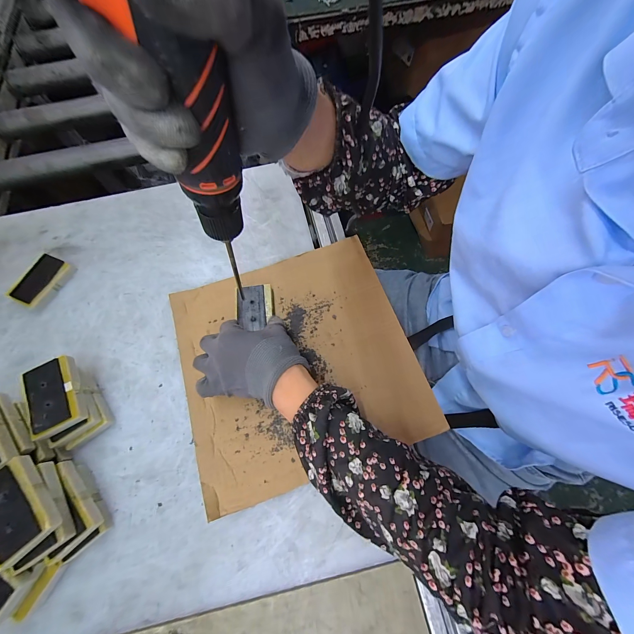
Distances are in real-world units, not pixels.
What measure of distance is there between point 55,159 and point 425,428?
78.9 cm

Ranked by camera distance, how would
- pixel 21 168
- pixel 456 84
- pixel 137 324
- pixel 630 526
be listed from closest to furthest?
pixel 630 526 < pixel 456 84 < pixel 137 324 < pixel 21 168

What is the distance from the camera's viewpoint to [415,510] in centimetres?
19.7

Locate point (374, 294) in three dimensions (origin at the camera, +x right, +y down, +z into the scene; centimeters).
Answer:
(8.2, -3.1, 39.4)

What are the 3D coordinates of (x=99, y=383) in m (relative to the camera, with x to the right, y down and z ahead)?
(-0.292, 0.089, 0.373)

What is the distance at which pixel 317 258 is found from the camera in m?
0.41

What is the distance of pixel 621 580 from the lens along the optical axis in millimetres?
135

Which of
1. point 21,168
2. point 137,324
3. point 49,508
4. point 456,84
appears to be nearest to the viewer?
point 456,84

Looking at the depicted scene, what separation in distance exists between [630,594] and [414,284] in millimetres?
436

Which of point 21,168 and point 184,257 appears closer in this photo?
point 184,257

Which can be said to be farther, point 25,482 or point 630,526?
point 25,482

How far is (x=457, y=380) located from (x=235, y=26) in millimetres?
404

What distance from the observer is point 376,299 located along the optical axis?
1.283 ft

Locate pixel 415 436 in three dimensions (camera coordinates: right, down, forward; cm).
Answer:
(11.6, 14.0, 32.4)

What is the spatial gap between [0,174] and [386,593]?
2.996 ft

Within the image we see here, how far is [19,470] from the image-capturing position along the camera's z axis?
27.4cm

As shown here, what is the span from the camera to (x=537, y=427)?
0.700ft

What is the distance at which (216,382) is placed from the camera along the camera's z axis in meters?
0.30

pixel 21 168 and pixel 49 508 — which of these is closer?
pixel 49 508

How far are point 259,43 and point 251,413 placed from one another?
1.094ft

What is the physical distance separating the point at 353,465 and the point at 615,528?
151 mm

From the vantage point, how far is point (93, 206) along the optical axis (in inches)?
18.55

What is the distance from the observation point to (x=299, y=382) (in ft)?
0.88
